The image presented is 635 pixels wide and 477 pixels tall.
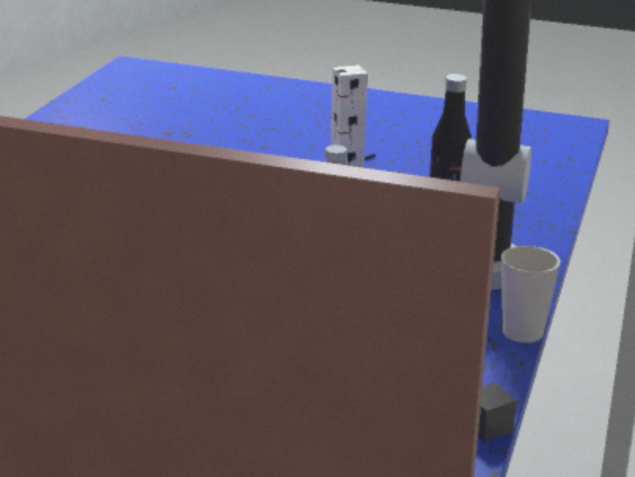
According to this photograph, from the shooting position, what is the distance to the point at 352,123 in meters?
2.01

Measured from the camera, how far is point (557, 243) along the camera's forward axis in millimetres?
1873

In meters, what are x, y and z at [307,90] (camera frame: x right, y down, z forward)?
(-0.019, -0.284, 2.446)

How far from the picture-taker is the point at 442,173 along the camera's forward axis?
1.87 meters

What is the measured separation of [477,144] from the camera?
1679 mm

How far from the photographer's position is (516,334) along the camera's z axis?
1611 mm

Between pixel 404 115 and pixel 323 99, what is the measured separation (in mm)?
167

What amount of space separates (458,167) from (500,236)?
177mm

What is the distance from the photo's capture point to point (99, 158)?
0.99 meters

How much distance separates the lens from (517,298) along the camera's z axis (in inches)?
62.30

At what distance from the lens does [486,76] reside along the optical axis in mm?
1609

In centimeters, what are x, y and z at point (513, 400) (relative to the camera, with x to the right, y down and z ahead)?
(21.9, 18.2, 141.8)

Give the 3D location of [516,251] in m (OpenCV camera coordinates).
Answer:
(0.254, 0.016, 1.619)

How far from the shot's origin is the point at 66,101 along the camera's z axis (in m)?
2.36
